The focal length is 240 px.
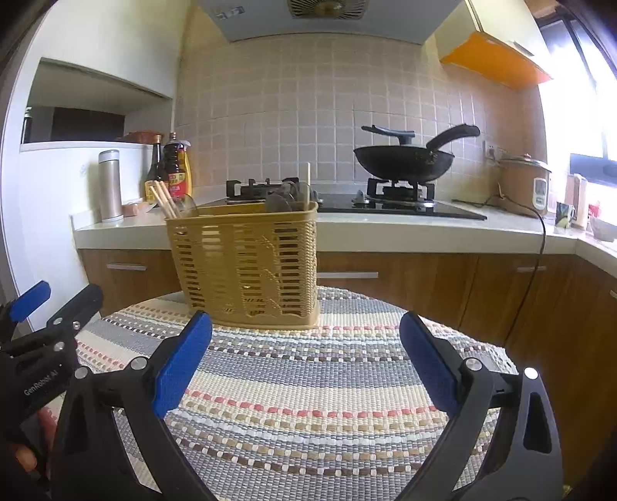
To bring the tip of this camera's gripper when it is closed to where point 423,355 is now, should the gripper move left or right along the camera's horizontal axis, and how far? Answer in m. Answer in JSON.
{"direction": "right", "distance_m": 0.047}

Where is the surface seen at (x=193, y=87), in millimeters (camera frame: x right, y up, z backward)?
(-533, 760, -811)

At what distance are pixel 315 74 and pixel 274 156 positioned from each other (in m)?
0.41

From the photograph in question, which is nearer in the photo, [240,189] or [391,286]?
[391,286]

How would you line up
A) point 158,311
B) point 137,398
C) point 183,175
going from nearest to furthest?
point 137,398, point 158,311, point 183,175

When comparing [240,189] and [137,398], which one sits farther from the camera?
[240,189]

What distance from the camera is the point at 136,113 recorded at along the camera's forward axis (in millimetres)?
812

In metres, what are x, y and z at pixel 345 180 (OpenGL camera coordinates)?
(0.152, 0.285, -0.929)

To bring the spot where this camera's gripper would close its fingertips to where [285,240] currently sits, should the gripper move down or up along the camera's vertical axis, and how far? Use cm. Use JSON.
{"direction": "up", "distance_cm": 4.8}

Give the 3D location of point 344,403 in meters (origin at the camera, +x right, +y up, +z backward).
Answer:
(0.033, -0.136, -0.178)

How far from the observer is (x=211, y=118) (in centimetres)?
86.4

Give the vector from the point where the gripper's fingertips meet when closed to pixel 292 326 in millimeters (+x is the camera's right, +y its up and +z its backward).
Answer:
(-20, -57, -154)

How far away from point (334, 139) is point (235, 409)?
938mm

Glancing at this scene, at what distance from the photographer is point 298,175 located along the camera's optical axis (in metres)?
0.93

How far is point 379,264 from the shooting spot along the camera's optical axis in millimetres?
405

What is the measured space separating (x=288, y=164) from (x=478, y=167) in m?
0.89

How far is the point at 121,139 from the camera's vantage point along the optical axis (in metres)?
0.68

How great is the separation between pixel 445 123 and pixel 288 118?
2.274 ft

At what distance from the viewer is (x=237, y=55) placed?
76.1 centimetres

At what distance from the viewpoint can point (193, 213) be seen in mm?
308

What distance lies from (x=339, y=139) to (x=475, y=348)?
2.874ft

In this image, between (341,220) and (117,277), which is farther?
(117,277)

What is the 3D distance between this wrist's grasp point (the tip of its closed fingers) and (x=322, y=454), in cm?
11.8

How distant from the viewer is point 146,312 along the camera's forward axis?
1.006 feet

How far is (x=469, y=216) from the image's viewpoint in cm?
45.1

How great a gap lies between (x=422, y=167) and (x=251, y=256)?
503 millimetres

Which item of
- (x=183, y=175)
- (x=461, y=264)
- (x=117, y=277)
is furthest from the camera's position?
(x=183, y=175)
